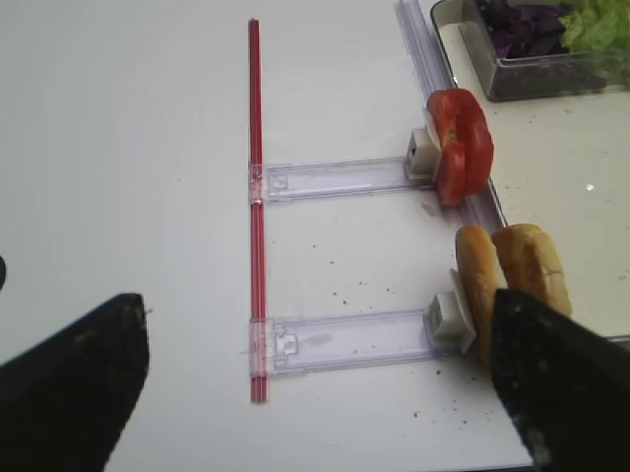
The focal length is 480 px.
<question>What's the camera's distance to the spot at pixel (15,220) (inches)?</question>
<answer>around 15.6 inches</answer>
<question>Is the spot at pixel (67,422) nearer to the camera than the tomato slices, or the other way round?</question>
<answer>the spot at pixel (67,422)</answer>
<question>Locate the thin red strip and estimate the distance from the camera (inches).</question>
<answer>(254,197), 15.8 inches</answer>
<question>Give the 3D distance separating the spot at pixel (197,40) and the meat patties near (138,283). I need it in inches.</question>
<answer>no meat patties visible</answer>
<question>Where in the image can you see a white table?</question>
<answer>(129,147)</answer>
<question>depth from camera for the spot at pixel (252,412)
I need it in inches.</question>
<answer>around 12.2 inches</answer>
